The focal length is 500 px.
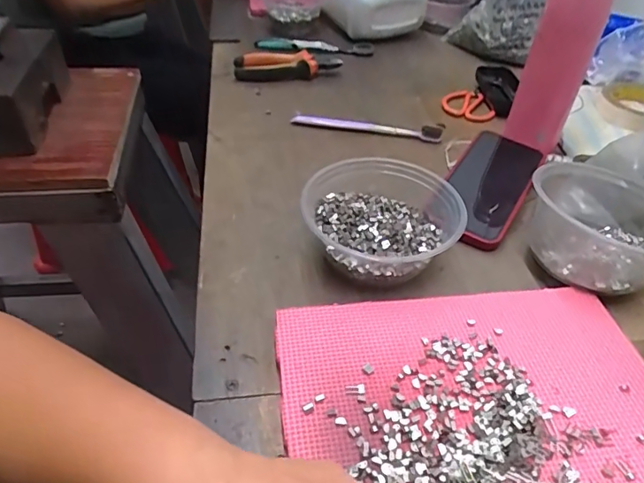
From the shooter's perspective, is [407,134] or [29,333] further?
[407,134]

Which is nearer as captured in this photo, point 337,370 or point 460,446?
point 460,446

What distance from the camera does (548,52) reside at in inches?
20.86

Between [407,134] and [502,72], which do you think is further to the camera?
[502,72]

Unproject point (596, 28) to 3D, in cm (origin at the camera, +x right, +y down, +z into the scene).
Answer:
(28.1, -21.7, 50.9)

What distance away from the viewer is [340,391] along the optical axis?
0.338 m

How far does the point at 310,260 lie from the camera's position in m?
0.452

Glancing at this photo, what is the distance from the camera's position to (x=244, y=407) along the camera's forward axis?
34.5cm

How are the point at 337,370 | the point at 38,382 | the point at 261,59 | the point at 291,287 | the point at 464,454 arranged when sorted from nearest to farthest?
the point at 38,382 < the point at 464,454 < the point at 337,370 < the point at 291,287 < the point at 261,59

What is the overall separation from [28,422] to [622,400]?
37.2cm

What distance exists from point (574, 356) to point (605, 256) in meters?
0.109

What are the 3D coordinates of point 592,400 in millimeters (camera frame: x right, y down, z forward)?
(186, 110, 344)

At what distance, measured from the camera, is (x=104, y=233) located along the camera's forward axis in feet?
2.091

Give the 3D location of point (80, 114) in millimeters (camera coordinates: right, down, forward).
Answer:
(-334, -175, 689)

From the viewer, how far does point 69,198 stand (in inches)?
23.43

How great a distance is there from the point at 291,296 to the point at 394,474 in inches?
6.75

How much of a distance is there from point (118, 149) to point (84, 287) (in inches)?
8.09

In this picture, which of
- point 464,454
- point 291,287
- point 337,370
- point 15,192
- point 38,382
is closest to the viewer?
point 38,382

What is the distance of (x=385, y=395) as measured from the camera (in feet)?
1.104

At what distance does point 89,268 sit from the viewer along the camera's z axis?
0.675 metres

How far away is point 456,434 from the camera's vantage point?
1.043 ft

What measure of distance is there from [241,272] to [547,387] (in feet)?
0.832

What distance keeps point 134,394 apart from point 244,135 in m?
0.413
